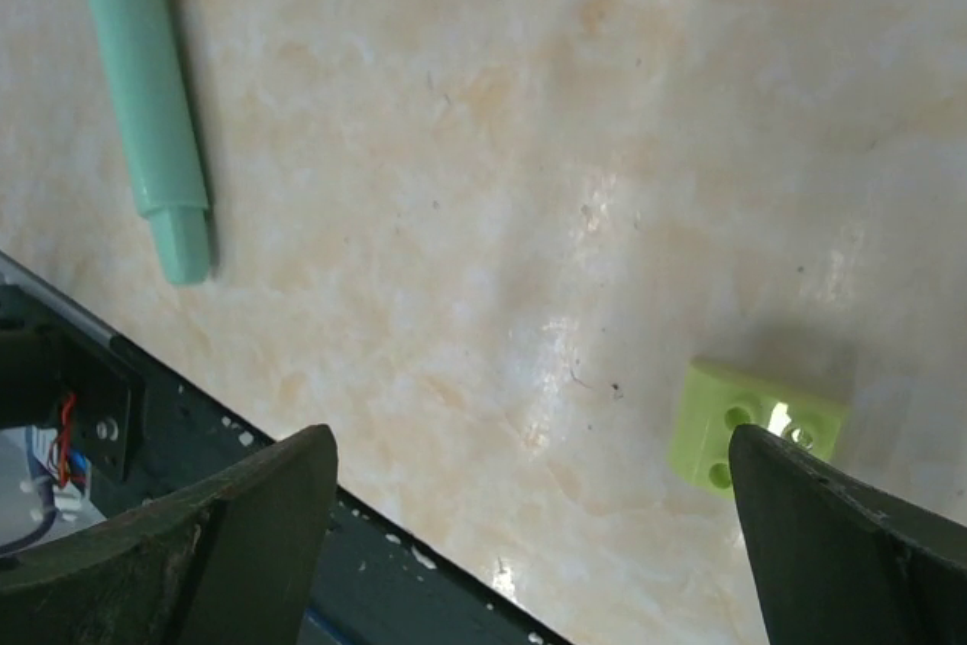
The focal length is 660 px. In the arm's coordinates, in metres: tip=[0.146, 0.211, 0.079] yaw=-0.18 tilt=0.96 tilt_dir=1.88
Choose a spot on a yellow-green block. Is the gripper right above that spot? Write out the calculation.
Yellow-green block: at (727, 399)
Spot straight below the gripper: (666, 397)
Error right in the image ≈ 0.024 m
Error up in the image ≈ 0.003 m
Image right, in the arm's axes = (cos(yaw), sin(yaw)) = (cos(-0.18), sin(-0.18)) = (0.984, -0.179)
Image up, in the arm's axes = (-sin(yaw), cos(yaw)) = (0.179, 0.984)
Move = error right * image right + error up * image up = 0.024 * (0.984, -0.179) + 0.003 * (0.179, 0.984) = (0.024, -0.001) m
Target = tip + move = (0.146, 0.211) + (0.024, -0.001) = (0.170, 0.210) m
Distance to move = sqrt(0.024^2 + (-0.001)^2) = 0.024 m
Lined up (within 0.02 m)? 0.024 >= 0.02, so no
